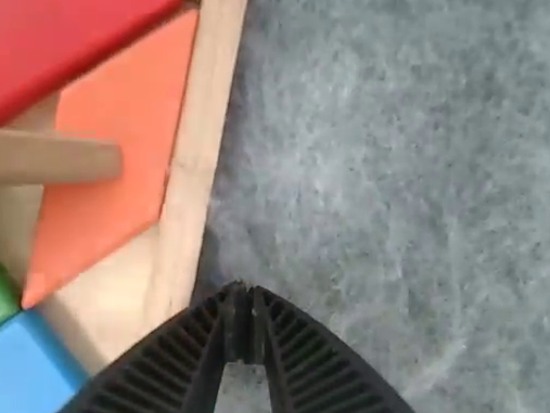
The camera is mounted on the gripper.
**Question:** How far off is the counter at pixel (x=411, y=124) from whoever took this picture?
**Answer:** 13 centimeters

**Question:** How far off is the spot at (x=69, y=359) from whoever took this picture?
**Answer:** 11 centimeters

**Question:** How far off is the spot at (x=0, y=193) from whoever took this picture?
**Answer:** 11 centimeters

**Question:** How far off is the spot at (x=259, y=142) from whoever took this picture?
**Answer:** 12 centimeters

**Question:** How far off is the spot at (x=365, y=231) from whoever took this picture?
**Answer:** 13 centimeters

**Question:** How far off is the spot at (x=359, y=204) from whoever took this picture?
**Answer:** 13 centimeters

